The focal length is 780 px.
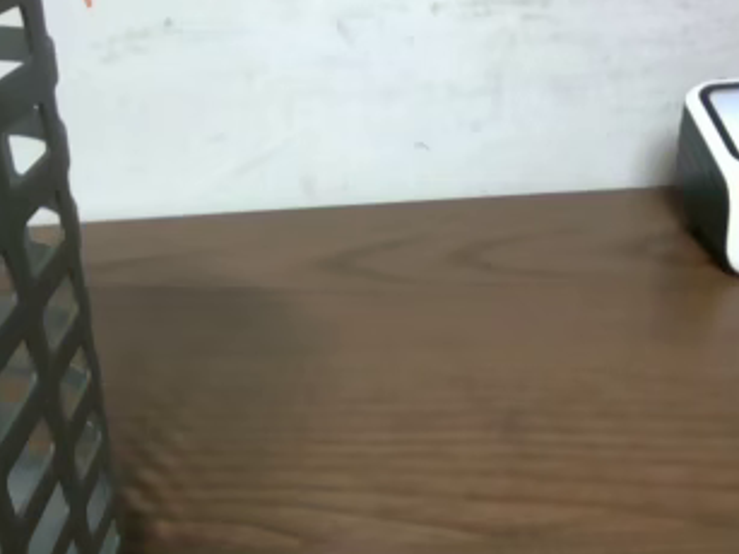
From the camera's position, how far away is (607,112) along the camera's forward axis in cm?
59.2

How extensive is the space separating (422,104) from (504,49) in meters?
0.069

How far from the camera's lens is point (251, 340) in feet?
1.494

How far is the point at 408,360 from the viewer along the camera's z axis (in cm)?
42.8

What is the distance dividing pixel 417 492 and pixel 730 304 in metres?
0.236

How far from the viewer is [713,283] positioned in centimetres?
48.1

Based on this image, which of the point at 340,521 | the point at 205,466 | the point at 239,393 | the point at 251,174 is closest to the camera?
the point at 340,521

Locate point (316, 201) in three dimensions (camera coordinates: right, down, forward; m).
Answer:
(-0.043, -0.059, 0.628)

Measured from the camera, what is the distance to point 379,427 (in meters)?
0.378

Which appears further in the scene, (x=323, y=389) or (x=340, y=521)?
(x=323, y=389)

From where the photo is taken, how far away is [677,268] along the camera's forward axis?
1.639 ft

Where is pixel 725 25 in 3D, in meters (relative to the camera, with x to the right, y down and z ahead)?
(0.247, -0.174, 0.563)

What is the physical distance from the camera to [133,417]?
39.7 centimetres

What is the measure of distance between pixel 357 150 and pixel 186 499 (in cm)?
34.0

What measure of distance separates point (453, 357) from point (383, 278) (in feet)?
0.334

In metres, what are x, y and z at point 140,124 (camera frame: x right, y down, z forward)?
(-0.176, -0.116, 0.603)

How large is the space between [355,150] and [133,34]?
181 mm

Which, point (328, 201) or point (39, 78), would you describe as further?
point (328, 201)

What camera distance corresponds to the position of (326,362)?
43.0 centimetres

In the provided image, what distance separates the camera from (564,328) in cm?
44.6

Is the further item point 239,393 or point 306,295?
point 306,295

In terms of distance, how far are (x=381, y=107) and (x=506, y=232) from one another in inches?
5.23

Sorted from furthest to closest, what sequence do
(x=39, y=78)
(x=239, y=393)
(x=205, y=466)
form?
(x=239, y=393) > (x=205, y=466) > (x=39, y=78)
